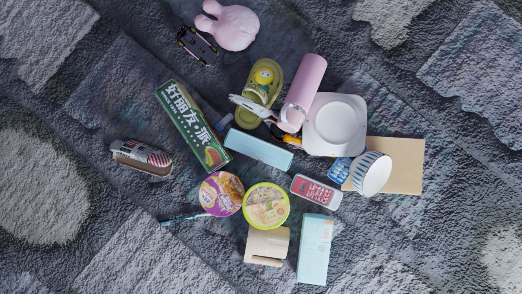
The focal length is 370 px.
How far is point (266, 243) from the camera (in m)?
0.917
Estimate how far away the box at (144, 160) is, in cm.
95.7
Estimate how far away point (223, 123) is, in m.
0.967
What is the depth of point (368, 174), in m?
0.891
